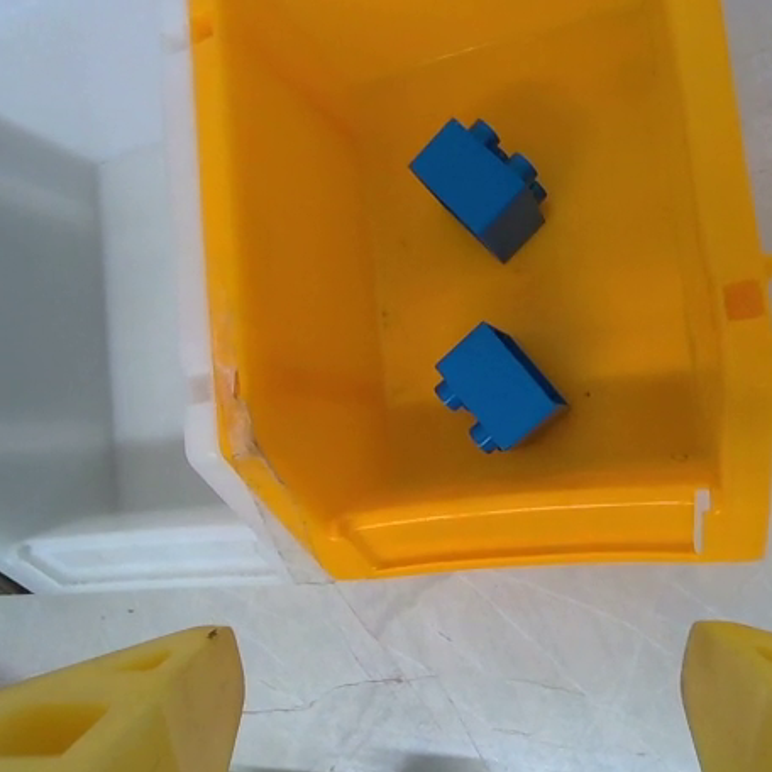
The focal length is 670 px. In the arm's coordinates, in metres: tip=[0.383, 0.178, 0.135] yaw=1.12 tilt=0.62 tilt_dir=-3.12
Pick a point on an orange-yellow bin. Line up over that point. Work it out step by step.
Orange-yellow bin: pixel (730, 254)
Where the gripper would land: (559, 568)
Offset right in the picture ≈ 0.042 m
Offset up in the picture ≈ 0.066 m
Picture right, in the arm's axes = (cos(yaw), sin(yaw)) = (cos(1.12), sin(1.12)) = (0.436, 0.900)
Picture up, in the arm's axes = (-sin(yaw), cos(yaw)) = (-0.900, 0.436)
Move = offset right × picture right + offset up × picture up = 0.042 × (0.436, 0.900) + 0.066 × (-0.900, 0.436) = (-0.041, 0.067) m
Target = tip + move = (0.383, 0.178) + (-0.041, 0.067) = (0.342, 0.245) m
Distance to move = √((-0.041)² + 0.067²) = 0.079 m
Already lined up (within 0.02 m)? 0.079 ≥ 0.02, so no
